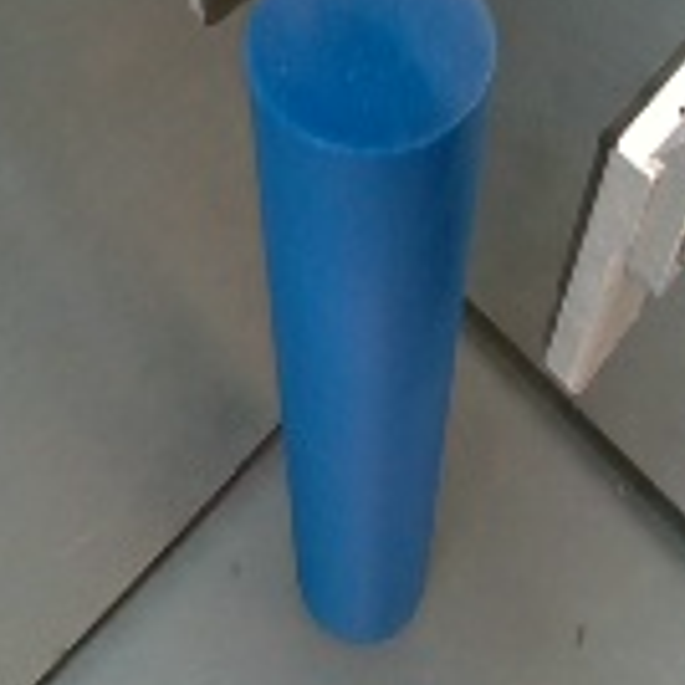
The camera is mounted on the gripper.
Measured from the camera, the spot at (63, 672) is 23.5 cm away.
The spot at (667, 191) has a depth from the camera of 10.2 cm.
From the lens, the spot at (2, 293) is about 21.5 cm away.
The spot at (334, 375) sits 15.1 cm from the camera.
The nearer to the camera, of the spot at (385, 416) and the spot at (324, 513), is the spot at (385, 416).
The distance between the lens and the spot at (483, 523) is 25.5 cm.
